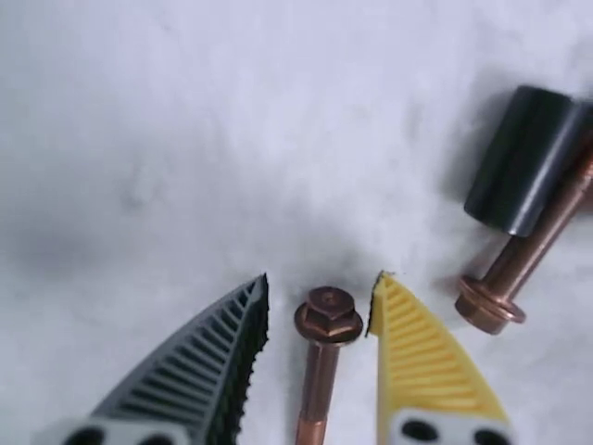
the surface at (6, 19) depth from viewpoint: 10.2 cm
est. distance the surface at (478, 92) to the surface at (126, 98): 9.0 cm
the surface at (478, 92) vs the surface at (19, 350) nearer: the surface at (478, 92)
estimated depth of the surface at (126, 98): 10.8 cm
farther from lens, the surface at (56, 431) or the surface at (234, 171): the surface at (234, 171)
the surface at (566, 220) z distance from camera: 11.0 cm
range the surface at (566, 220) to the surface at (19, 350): 17.1 cm
